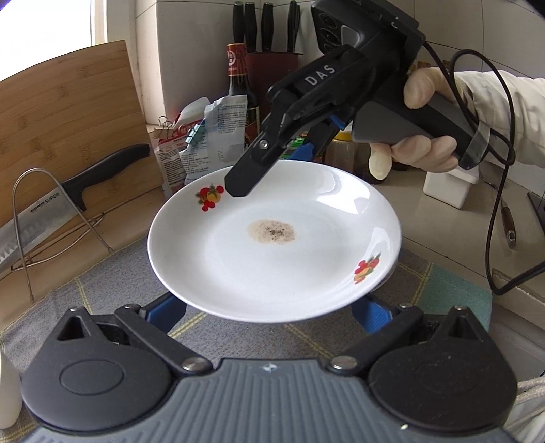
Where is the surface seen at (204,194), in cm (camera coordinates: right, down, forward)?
(-5.4, -2.9, 20.9)

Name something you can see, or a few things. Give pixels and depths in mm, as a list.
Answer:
- soiled plate [273,245]: 182 mm

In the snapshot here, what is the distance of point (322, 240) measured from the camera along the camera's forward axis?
176 millimetres

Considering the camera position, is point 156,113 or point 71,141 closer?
point 71,141

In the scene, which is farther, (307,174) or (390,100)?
(307,174)

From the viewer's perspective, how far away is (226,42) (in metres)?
0.410

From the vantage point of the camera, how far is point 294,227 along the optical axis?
193 mm

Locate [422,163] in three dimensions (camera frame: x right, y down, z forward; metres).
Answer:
(0.119, -0.050, 0.167)

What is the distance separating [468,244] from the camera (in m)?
0.303

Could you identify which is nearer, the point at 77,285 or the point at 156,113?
the point at 77,285

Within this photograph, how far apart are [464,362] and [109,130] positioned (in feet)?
1.321

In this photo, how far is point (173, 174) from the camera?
0.395 meters

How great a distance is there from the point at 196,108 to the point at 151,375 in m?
0.438

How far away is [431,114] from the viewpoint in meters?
0.143

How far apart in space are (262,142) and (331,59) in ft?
0.194

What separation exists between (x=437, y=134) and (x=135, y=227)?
1.281 feet

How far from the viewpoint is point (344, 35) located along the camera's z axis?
0.430ft

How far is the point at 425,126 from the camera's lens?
0.149 metres
